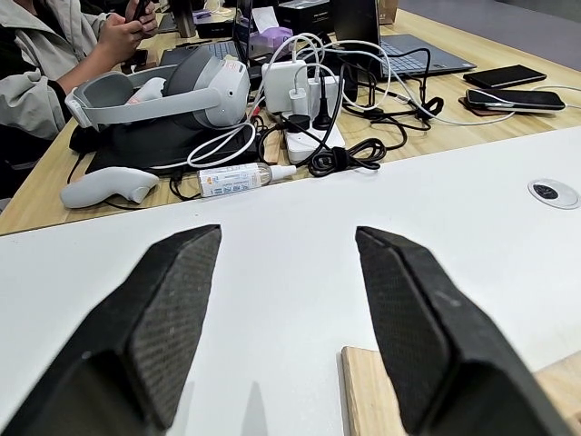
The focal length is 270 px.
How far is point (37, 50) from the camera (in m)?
0.643
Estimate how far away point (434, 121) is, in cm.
52.8
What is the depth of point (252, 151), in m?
0.448
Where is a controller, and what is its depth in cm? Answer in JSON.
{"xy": [132, 183], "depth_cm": 38.2}
